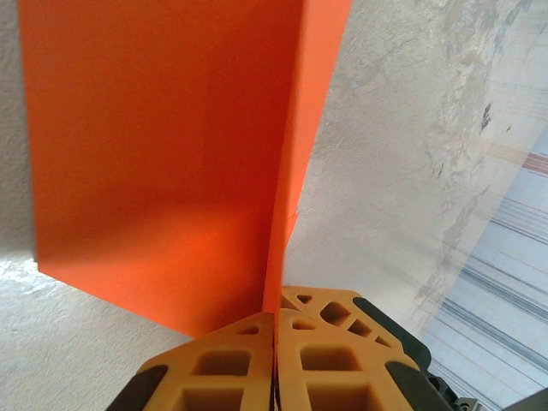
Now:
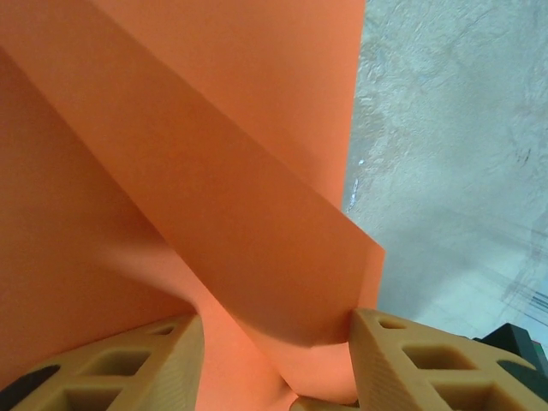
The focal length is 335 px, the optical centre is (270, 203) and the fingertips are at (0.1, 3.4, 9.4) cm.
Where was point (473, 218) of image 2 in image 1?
[393, 216]
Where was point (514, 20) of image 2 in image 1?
[431, 51]
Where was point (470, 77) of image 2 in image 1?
[394, 91]
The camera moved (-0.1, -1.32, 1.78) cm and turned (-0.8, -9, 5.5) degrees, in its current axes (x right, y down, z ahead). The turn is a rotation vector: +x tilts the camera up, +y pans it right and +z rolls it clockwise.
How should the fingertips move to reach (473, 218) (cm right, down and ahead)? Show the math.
In image 1: (393, 216)
Lens distortion: small
With the camera's turn undone = (393, 216) rotated by (0.8, 9, -5.5) degrees = (457, 197)
Parallax in y = 197 - 218 = -21 px
Pixels from centre = 197 - 203 = -6 px
Depth = (focal length * move down - pixels from centre * move ahead) / parallax = (335 * (-1.32) - (-6) * 1.78) / (-21) = (-442.2 - (-10.68)) / (-21) = -431.52 / (-21) = 20.5 cm
Right of the camera ≈ 12.6 cm
Down from the camera ≈ 1.0 cm
From the fingertips = (right, down, depth) - fingertips = (12.6, 1.0, 20.5) - (0.1, 3.4, 9.4) = (12.5, -2.4, 11.1) cm
Would closing now pinch that exact spot? no
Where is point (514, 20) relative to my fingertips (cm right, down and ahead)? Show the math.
In image 1: (431, 51)
Lens distortion: small
With the camera's turn undone = (431, 51) rotated by (0.8, 9, -5.5) degrees = (485, 12)
Parallax in x = 485 - 514 = -29 px
Pixels from centre = 485 - 270 = 215 px
Depth = (focal length * move right - pixels from centre * move ahead) / parallax = (335 * (-0.1) - 215 * 1.78) / (-29) = (-33.5 - 382.7) / (-29) = -416.2 / (-29) = 14.4 cm
Right of the camera = (x - centre x) * depth / focal length = (514 - 270) * 14.4 / 335 = 10.5 cm
Down from the camera = (y - centre y) * depth / focal length = (20 - 203) * 14.4 / 335 = -7.9 cm
From the fingertips = (right, down, depth) - fingertips = (10.5, -7.9, 14.4) - (0.1, 3.4, 9.4) = (10.4, -11.3, 5.0) cm
Would closing now pinch that exact spot? no
